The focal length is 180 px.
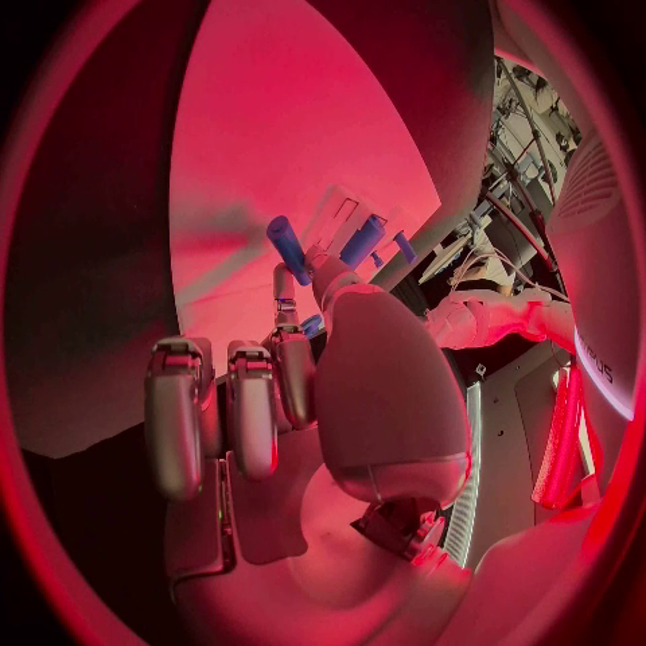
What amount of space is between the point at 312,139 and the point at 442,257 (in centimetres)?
167.5

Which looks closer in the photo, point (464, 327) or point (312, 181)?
point (312, 181)

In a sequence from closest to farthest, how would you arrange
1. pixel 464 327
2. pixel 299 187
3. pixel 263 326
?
pixel 299 187 < pixel 263 326 < pixel 464 327

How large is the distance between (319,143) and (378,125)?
0.164ft

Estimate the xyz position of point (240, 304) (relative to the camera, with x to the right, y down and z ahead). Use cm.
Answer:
(-8.2, -1.5, 18.1)

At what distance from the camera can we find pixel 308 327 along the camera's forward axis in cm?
36.9

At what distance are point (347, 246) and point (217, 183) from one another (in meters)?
0.129

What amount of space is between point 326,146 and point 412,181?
0.138m

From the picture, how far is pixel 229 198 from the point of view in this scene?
88 millimetres

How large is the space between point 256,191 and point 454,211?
521 millimetres

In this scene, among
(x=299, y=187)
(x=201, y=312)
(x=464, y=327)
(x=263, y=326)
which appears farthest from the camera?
(x=464, y=327)

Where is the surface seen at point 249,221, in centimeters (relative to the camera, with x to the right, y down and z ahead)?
(-4.6, -5.5, 11.0)

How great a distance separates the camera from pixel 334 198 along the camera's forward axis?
0.432 ft

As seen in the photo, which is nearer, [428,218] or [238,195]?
[238,195]

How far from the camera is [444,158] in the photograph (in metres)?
0.165

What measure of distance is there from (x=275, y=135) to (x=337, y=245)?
0.109 meters

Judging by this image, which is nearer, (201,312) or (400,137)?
(400,137)

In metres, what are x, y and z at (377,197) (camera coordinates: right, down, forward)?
(0.061, -0.104, 0.164)

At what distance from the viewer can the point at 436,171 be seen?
0.181 m

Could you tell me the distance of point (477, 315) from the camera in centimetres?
32.9

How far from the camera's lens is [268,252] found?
0.146 m

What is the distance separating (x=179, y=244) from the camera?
3.42 inches

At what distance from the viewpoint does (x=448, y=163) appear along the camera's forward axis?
0.178 m
